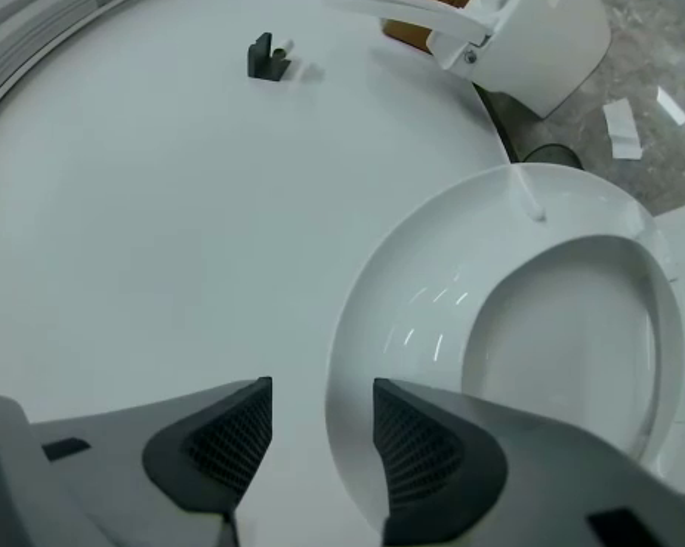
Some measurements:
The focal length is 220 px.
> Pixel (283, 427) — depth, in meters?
0.32
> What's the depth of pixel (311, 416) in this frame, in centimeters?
34
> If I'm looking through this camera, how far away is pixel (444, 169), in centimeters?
62
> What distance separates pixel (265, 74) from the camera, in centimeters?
53
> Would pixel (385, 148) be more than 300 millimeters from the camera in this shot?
yep
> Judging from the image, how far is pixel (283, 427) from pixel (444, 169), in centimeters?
78
